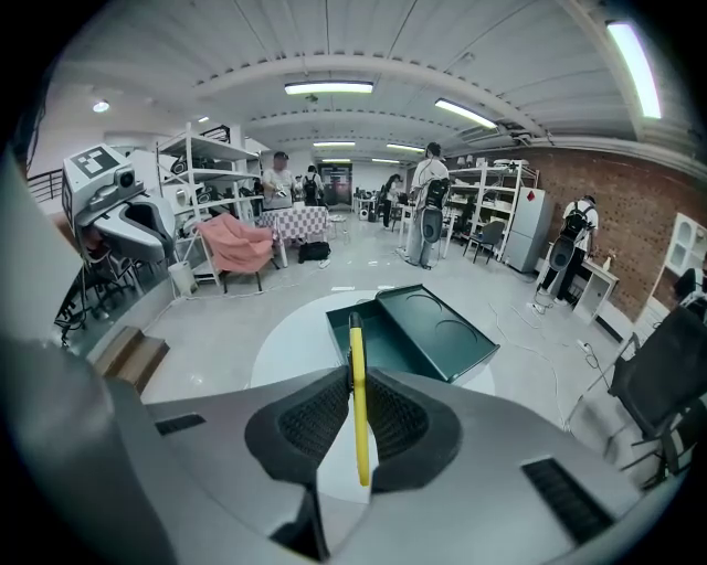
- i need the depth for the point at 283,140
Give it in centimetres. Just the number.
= 416.8
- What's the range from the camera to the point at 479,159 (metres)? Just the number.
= 2.872
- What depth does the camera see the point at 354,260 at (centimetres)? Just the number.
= 269.1
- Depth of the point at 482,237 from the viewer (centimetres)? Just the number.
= 247.9
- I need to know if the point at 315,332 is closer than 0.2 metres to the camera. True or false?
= False
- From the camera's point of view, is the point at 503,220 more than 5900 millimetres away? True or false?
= False
